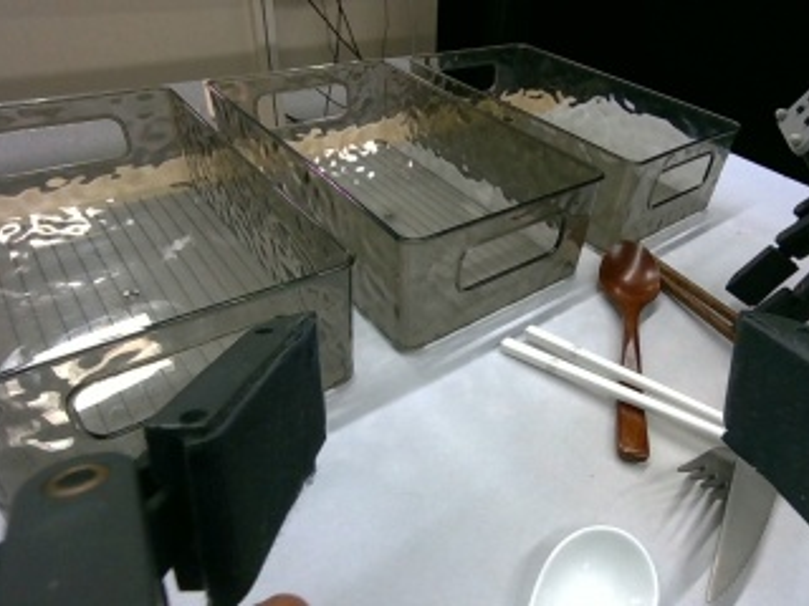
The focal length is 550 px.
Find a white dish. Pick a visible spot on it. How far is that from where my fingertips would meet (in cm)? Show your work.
Where the fingertips would meet: pixel (529, 340), depth ≈ 11.4 cm
White dish: pixel (595, 574), depth ≈ 21.0 cm
Forward = object depth - fingertip depth = 21.0 - 11.4 = 9.6 cm
Right of the fingertips ≈ 3.4 cm
Down from the fingertips ≈ 9.7 cm
Straight-line distance = √(forward² + right² + down²) = √(9.6² + 3.4² + 9.7²) = 14.1 cm
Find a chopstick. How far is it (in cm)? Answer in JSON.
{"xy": [547, 352], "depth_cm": 32.6}
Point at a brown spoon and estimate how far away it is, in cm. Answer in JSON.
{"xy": [630, 273], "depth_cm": 36.3}
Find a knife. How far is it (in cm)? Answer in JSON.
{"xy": [752, 493], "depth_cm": 24.8}
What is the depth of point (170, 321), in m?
0.20
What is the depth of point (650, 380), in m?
0.31
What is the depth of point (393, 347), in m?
0.31
